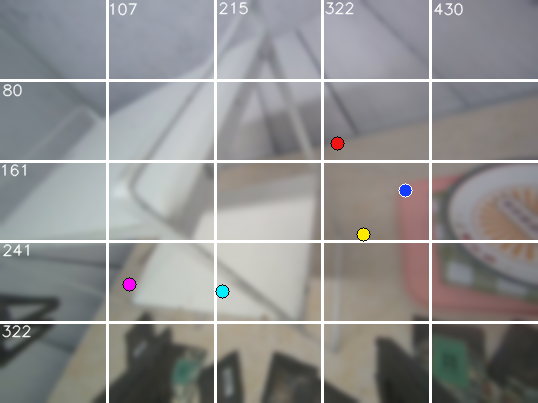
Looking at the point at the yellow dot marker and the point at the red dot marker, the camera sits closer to the point at the yellow dot marker.
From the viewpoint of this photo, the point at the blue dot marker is 409 mm away.
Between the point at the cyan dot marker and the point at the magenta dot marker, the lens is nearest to the point at the cyan dot marker.
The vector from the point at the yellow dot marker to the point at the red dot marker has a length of 251 mm.
